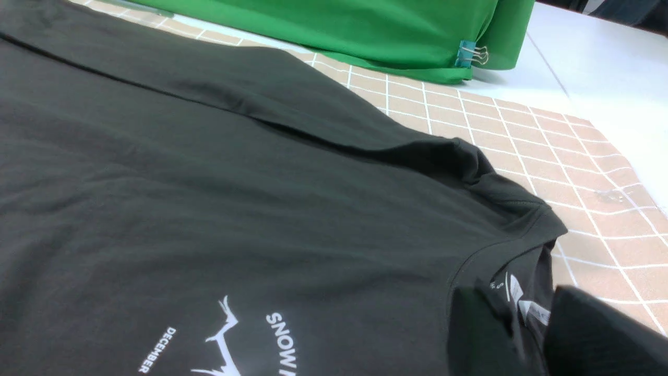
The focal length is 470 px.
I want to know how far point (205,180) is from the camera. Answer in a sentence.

I'd say 14.4 inches.

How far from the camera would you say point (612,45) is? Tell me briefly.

Depth: 42.6 inches.

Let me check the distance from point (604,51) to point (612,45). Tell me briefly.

Roughly 3.8 inches.

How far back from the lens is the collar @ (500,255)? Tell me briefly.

Maybe 14.3 inches.

